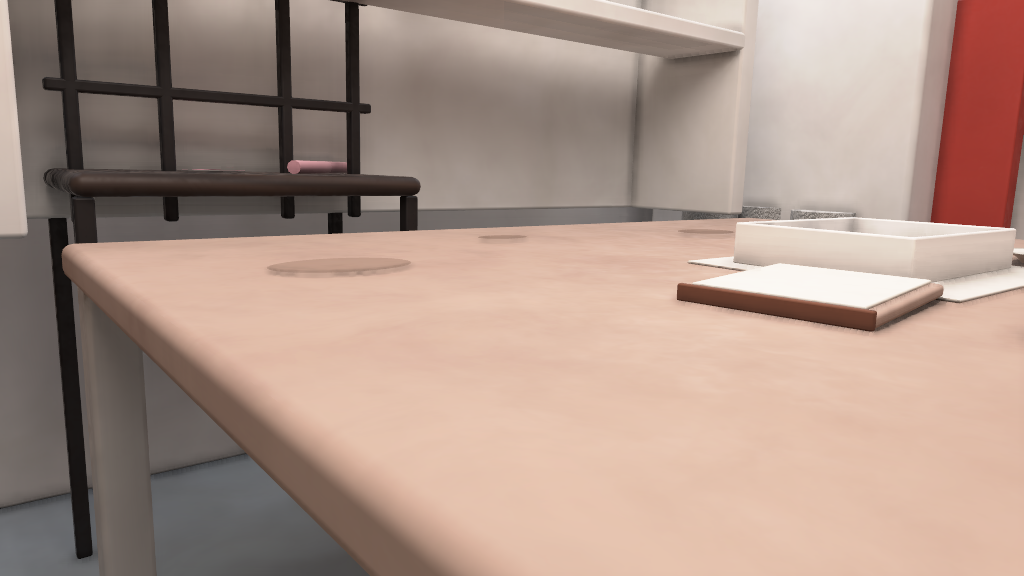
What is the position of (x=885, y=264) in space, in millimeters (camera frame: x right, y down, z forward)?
(425, -27, 806)

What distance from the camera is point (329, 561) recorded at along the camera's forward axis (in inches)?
61.43

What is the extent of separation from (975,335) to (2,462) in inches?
80.05

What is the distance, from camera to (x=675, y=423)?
352 mm

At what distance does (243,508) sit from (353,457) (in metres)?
1.673

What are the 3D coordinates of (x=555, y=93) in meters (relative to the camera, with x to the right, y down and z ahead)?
(0.133, -0.595, 2.170)

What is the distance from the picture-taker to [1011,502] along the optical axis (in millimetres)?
275

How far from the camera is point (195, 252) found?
957mm

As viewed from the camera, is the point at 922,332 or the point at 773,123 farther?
the point at 773,123

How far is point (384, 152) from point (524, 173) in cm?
47.4

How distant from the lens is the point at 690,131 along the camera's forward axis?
2.230 m

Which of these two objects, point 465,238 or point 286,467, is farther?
point 465,238

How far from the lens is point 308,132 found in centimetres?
171.1

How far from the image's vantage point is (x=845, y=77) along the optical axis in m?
2.253

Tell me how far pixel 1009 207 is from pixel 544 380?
226.2 cm

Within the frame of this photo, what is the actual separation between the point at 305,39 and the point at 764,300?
1398 mm

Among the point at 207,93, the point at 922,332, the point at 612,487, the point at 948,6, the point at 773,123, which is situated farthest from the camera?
the point at 773,123

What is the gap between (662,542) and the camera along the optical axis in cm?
23.9

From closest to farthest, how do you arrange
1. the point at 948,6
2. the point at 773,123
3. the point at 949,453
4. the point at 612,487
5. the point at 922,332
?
the point at 612,487 → the point at 949,453 → the point at 922,332 → the point at 948,6 → the point at 773,123

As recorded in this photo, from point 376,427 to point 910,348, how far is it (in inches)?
15.84

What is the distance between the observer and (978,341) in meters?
0.549

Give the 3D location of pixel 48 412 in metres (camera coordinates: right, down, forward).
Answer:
(-1.164, 0.313, 1.781)

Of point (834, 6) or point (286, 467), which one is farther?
point (834, 6)
